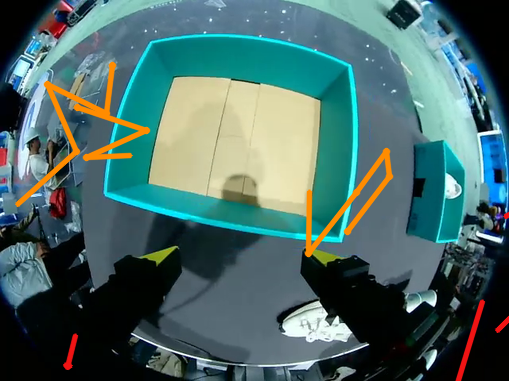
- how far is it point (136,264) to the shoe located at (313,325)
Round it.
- 44cm
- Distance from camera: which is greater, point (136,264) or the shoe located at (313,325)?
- the shoe located at (313,325)
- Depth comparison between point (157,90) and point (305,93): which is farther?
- point (305,93)
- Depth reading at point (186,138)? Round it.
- 32cm
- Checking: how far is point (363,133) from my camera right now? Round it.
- 34cm
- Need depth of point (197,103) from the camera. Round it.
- 32cm
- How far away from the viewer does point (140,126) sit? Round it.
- 25cm
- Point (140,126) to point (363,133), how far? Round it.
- 50cm
